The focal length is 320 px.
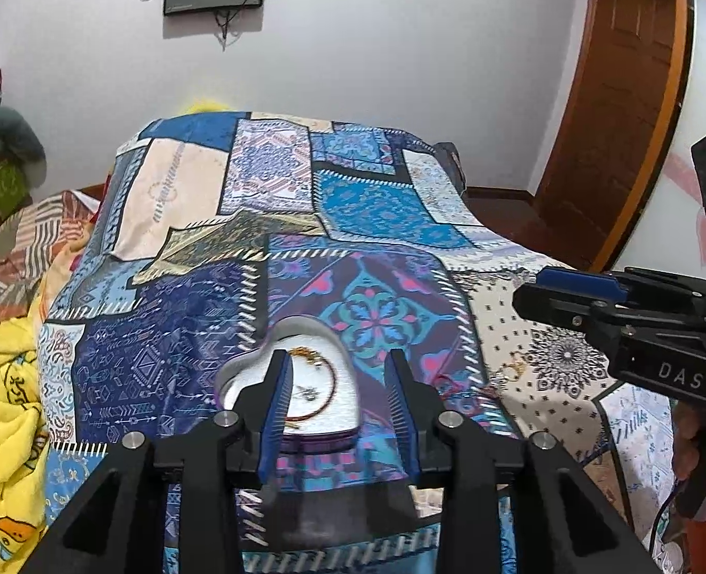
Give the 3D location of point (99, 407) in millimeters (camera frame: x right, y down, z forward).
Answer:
(-216, 106, 193)

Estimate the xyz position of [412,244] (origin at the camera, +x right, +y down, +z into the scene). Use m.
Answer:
(0.084, -0.060, 0.437)

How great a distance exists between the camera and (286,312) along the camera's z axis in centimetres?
26.9

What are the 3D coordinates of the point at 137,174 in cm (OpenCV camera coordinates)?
(-37.6, -19.6, 43.5)

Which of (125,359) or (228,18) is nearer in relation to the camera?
(125,359)

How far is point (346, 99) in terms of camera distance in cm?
128.1

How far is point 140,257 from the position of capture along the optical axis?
0.367 metres

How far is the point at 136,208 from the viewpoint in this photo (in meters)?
0.405

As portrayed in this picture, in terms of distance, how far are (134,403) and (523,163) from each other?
2349 mm

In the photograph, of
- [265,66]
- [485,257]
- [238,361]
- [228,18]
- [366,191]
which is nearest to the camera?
[238,361]

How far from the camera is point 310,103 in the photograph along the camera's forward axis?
49.03 inches

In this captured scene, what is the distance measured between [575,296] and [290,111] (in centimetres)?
141.9

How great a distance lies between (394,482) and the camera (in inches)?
7.27

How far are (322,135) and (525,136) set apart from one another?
170.9cm

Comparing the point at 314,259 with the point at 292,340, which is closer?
the point at 292,340

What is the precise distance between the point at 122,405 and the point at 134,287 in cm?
14.2

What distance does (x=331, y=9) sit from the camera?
0.947 m

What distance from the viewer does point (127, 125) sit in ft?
3.253

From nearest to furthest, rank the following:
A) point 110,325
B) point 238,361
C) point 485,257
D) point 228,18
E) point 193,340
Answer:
point 238,361
point 193,340
point 110,325
point 485,257
point 228,18

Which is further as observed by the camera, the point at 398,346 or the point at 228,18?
the point at 228,18

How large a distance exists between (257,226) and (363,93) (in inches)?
48.28

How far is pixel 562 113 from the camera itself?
1.534m

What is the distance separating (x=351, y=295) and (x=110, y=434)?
25.5 centimetres
